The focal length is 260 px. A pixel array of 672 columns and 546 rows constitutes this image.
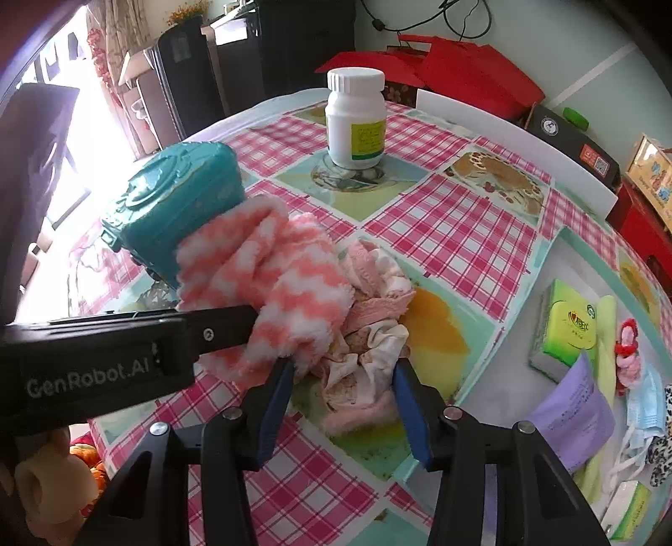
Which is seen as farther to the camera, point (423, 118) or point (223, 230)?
point (423, 118)

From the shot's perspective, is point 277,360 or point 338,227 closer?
point 277,360

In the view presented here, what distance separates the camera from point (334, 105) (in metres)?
0.181

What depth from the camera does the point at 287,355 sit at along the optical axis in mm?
110

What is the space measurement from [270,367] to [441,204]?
0.613ft

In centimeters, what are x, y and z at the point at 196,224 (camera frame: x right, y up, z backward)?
(-7.1, 3.5, -11.0)

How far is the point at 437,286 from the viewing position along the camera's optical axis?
15.7 cm

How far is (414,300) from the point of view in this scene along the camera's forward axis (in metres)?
0.151

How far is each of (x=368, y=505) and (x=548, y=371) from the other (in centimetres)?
12.4

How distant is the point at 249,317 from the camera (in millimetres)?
112

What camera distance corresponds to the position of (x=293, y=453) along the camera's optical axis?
11.0 centimetres

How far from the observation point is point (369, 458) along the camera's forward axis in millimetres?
108

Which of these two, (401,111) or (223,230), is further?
(401,111)

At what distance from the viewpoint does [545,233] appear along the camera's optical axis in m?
0.184

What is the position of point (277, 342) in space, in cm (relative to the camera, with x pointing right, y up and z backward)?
(-2.7, -2.0, -10.9)

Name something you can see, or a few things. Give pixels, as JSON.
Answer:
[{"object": "blue face mask", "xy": [647, 420]}, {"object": "purple packet", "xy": [575, 416]}, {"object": "green tissue pack", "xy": [567, 327]}]

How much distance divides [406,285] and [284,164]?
0.196m

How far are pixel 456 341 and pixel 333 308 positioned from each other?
0.256ft
